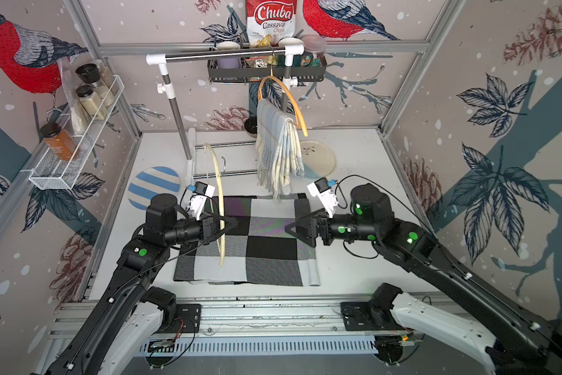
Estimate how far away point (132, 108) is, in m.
1.177
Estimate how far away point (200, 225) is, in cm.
62.0
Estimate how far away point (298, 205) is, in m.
0.982
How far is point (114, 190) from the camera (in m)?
1.089
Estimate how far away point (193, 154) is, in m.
1.107
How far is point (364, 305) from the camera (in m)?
0.753
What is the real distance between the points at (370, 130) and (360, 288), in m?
0.724
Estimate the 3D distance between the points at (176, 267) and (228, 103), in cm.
70.5
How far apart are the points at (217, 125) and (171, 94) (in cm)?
46.6
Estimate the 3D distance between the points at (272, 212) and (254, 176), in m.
0.160
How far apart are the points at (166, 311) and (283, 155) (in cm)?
51.3
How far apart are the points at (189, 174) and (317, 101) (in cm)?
66.1
